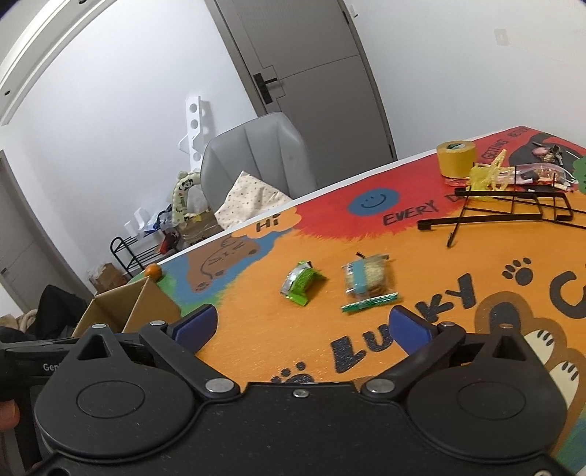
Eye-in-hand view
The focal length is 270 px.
[request] The green packet at (301, 283) is how far from the camera?
[reply] ~1.1 ft
[request] What's the depth of the surface at (268, 83) in this frame?
[reply] ~5.5 ft
[request] How far off is the surface at (352, 39) from whoever took this picture?
[reply] ~5.0 ft
[request] Give me the range from the camera to the surface at (81, 194).
[reply] ~6.1 ft
